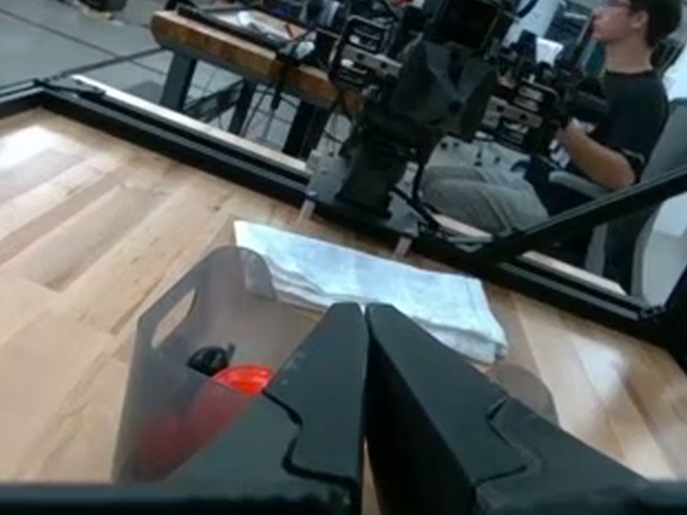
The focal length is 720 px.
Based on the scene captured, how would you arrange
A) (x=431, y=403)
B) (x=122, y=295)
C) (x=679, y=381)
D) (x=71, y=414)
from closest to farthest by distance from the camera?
(x=431, y=403) → (x=71, y=414) → (x=122, y=295) → (x=679, y=381)

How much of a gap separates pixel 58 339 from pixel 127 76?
12.813ft

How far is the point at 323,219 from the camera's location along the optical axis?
2.469ft

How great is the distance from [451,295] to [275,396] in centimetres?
59.6

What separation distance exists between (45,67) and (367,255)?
12.746 feet

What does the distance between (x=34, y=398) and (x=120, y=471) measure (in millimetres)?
74

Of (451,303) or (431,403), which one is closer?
(431,403)

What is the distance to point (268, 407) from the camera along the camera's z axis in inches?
2.83

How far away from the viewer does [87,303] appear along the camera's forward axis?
17.62 inches

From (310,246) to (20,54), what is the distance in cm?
406.3

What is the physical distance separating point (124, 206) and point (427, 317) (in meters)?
0.269

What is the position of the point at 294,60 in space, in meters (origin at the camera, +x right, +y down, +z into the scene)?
(-0.127, -0.509, 1.820)

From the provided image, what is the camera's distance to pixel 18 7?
15.442ft

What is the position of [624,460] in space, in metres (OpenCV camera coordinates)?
(0.200, 0.145, 0.529)

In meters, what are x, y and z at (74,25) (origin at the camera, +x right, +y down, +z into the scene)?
(-1.913, -1.644, 4.888)

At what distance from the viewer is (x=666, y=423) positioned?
0.616m

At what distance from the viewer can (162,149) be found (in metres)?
0.763

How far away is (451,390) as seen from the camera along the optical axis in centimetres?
7.8

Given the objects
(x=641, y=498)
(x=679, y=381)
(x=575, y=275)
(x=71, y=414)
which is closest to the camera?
(x=641, y=498)

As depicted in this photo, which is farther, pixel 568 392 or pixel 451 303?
pixel 451 303

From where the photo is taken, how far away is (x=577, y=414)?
567 millimetres

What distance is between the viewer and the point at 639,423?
597 millimetres

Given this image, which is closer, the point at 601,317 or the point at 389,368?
the point at 389,368
